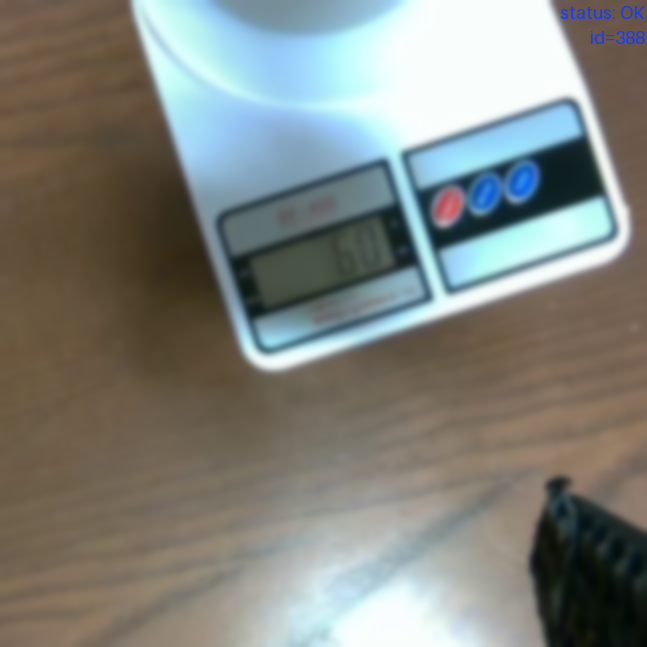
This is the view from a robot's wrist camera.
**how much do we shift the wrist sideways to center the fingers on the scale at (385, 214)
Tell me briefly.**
From here, 45 millimeters to the right.

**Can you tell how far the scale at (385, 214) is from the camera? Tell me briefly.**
217 millimeters or so.

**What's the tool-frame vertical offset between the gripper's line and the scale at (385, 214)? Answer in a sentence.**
Jog 13 millimeters up.

